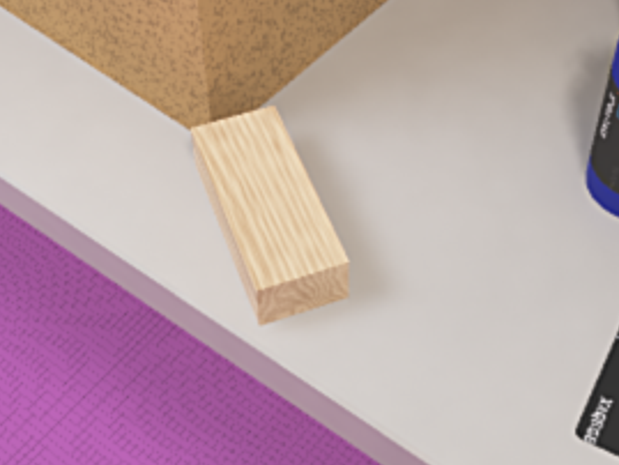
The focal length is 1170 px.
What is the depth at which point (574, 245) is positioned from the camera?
1.724 ft

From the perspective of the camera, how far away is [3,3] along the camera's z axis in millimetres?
622

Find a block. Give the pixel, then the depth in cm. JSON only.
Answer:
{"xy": [270, 215], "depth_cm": 50.5}

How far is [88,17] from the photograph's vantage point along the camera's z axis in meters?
0.566

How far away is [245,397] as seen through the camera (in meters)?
1.284

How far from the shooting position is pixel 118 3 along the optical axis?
0.538m

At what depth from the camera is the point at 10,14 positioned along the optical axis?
2.044ft
